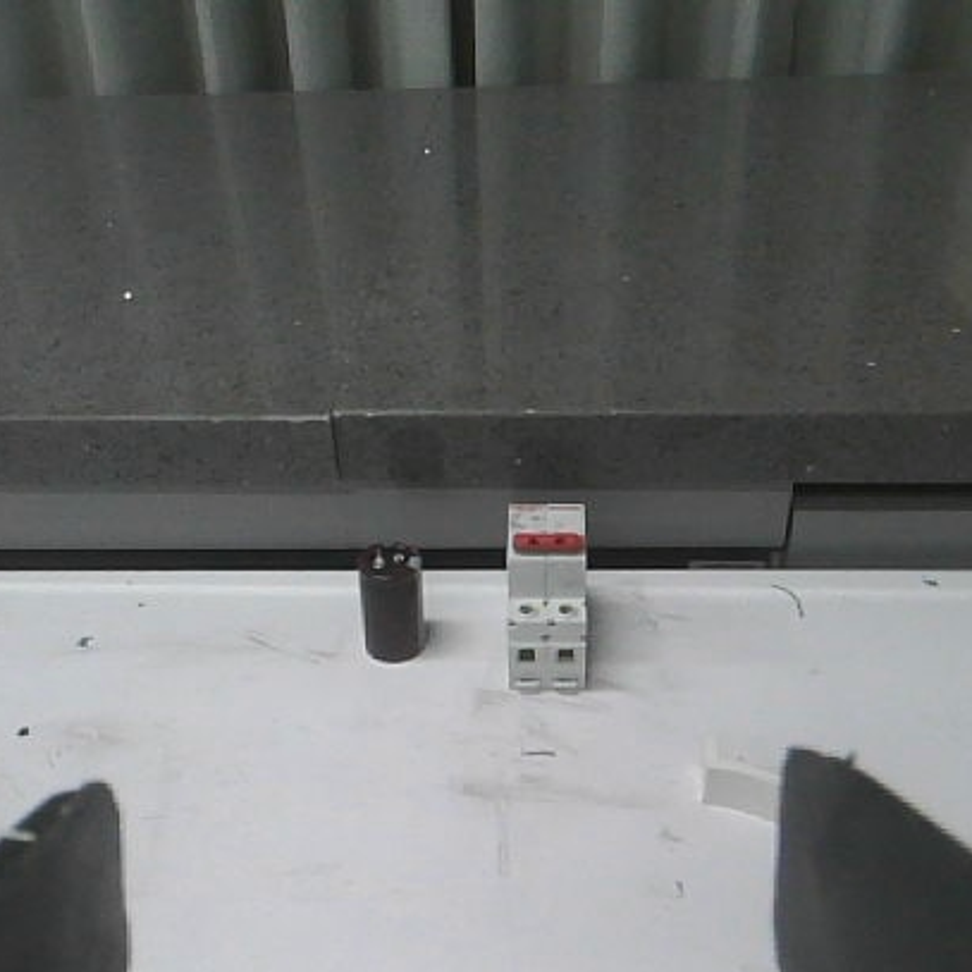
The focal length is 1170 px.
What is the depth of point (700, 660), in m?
0.553
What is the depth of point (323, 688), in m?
0.551
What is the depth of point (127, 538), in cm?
63.0
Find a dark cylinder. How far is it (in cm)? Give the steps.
Location: (388, 567)
Edges: (388, 545), (395, 660)
Apparent span = sqrt((395 - 388)**2 + (660 - 545)**2) = 115 px
Actual span ~ 5.6 cm
Distance = focal length * actual span / apparent span = 1170 * 5.6 / 115 = 57.0 cm
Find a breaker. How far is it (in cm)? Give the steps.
Location: (548, 536)
Edges: (546, 505), (546, 688)
Apparent span = 688 - 505 = 183 px
Actual span ~ 8.4 cm
Distance = focal length * actual span / apparent span = 1170 * 8.4 / 183 = 53.7 cm
